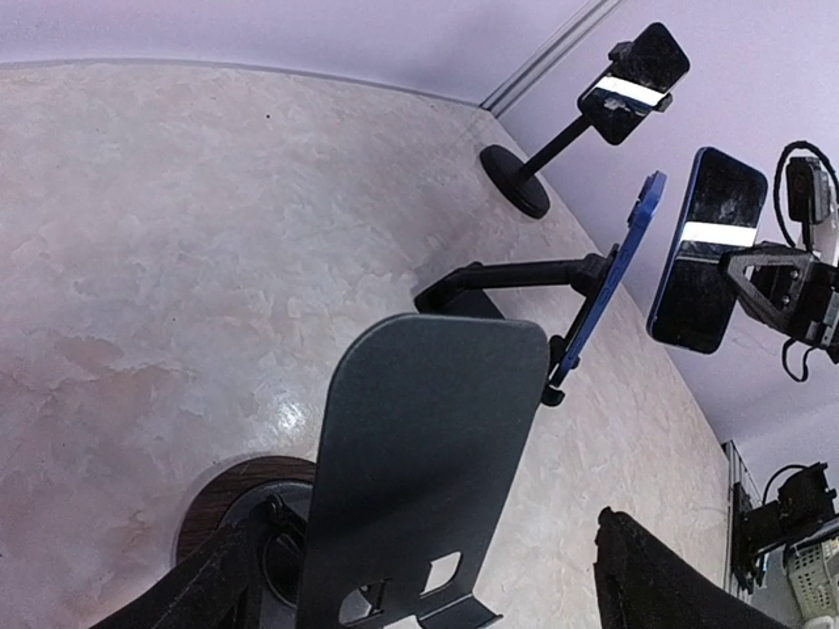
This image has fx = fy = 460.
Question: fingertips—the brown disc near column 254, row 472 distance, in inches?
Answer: 4.1 inches

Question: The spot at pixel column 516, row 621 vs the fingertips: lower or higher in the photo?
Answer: lower

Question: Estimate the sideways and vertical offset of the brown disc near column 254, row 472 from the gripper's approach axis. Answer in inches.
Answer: left by 2.7 inches, down by 1.8 inches

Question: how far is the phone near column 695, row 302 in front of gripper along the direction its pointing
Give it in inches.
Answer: 8.2 inches

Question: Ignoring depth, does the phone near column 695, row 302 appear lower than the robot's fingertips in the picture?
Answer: no

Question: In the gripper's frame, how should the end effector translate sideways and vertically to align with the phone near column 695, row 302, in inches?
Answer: right by 7.8 inches, down by 1.4 inches

